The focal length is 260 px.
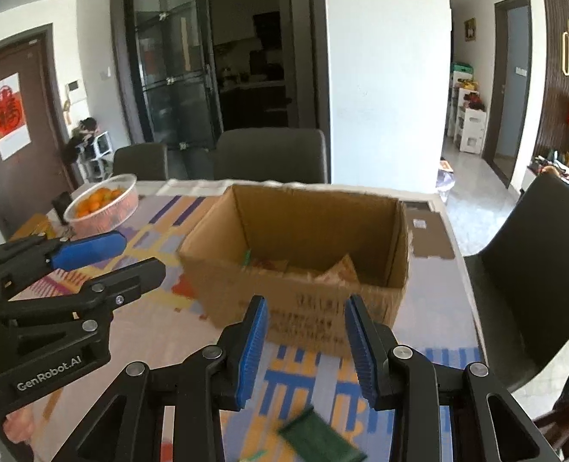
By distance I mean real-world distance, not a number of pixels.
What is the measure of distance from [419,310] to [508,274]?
0.456 metres

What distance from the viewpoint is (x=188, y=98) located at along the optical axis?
156.7 centimetres

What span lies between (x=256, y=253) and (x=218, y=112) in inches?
55.98

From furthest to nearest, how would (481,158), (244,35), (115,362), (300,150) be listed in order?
(244,35) > (481,158) > (300,150) > (115,362)

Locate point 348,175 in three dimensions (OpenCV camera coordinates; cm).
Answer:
(35.9, -31.1, 142.9)

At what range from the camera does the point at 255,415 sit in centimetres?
24.9

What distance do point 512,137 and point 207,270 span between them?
3438 mm

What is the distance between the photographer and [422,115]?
1.098 metres

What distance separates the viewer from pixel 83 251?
0.136 m

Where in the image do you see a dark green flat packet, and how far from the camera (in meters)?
(324, 443), 0.206 meters

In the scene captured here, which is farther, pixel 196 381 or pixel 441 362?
pixel 441 362

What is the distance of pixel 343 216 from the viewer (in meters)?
0.336

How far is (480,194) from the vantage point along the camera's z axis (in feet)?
6.329

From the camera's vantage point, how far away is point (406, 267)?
21.2cm

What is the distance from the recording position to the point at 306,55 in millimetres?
1222

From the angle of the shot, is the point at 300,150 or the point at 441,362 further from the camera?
the point at 300,150

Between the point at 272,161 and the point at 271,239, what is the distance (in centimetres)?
44.8

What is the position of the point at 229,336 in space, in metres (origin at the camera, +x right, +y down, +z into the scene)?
(-0.021, 0.039, 0.091)
